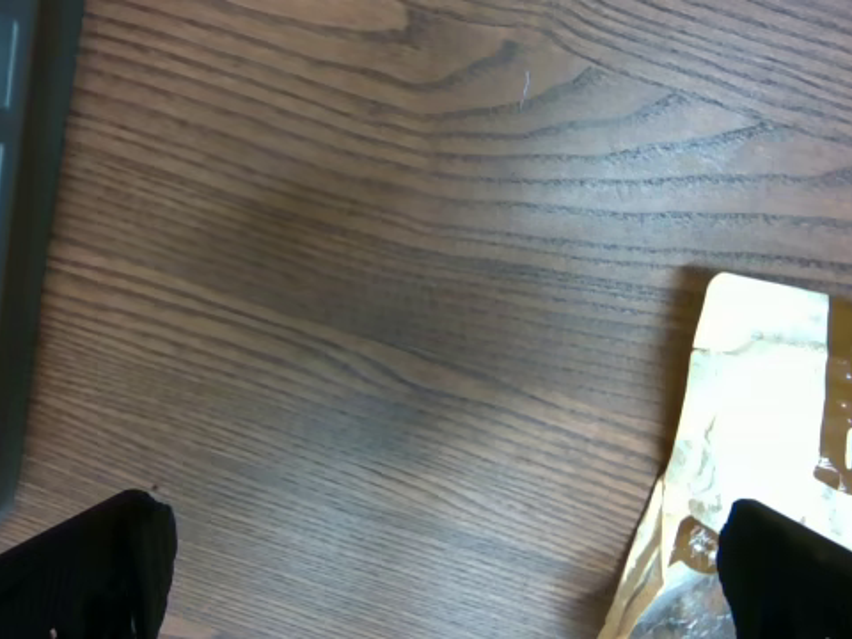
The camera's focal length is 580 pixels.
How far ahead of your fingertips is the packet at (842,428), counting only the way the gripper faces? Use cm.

About 8.5 cm

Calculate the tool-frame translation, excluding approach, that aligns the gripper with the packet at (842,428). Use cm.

Right: 13.5 cm, then down: 4.4 cm

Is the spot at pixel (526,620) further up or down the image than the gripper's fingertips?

Down

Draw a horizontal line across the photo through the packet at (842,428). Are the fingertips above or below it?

Below

